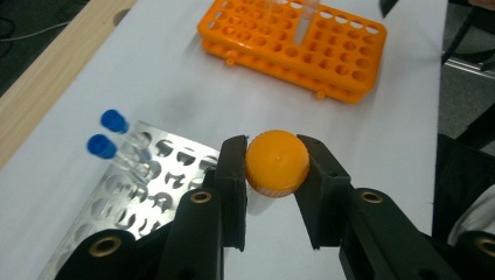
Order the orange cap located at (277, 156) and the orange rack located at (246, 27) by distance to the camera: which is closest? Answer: The orange cap.
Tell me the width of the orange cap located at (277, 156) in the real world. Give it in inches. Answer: That'd be about 0.8 in.
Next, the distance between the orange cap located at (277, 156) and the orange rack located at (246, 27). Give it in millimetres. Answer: 311 mm
